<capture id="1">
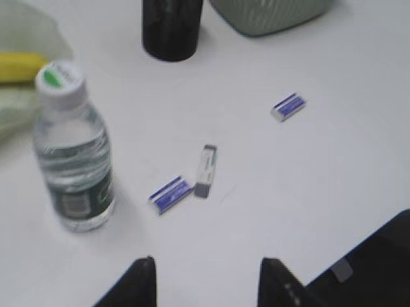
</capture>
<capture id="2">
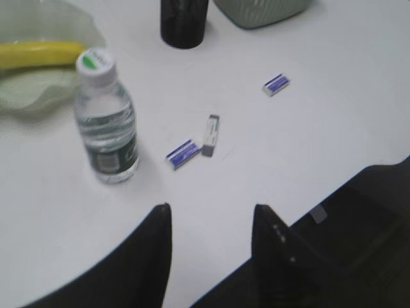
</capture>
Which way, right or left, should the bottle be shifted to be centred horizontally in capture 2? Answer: right
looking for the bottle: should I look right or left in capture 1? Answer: left
